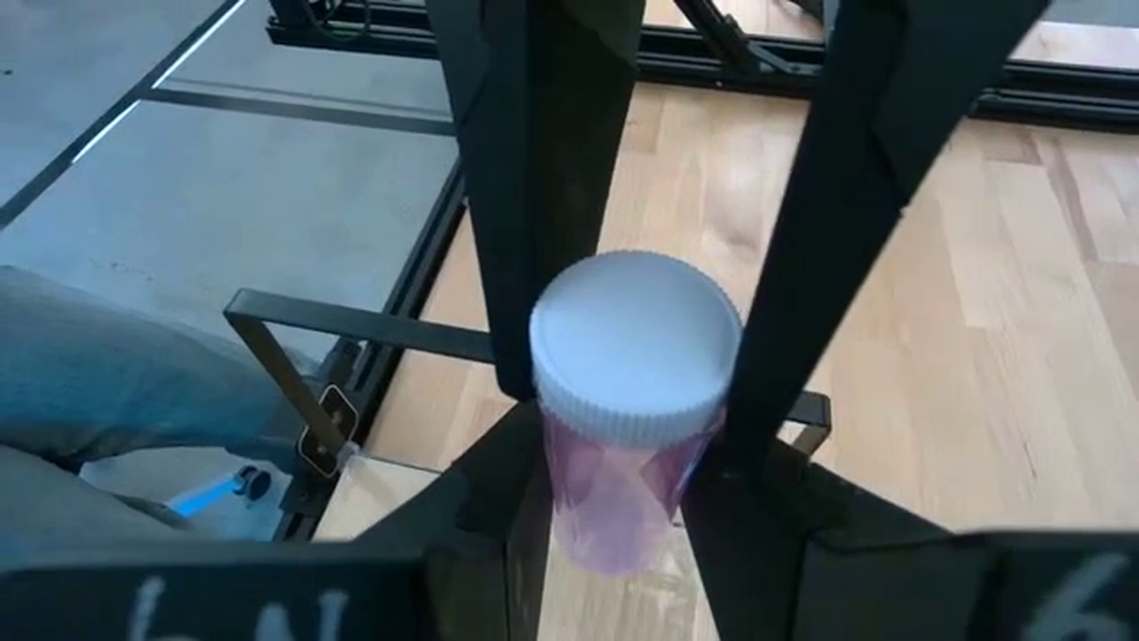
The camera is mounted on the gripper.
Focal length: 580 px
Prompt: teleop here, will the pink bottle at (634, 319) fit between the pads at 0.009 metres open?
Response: No

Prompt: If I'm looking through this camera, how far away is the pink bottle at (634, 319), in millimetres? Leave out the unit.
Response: 74

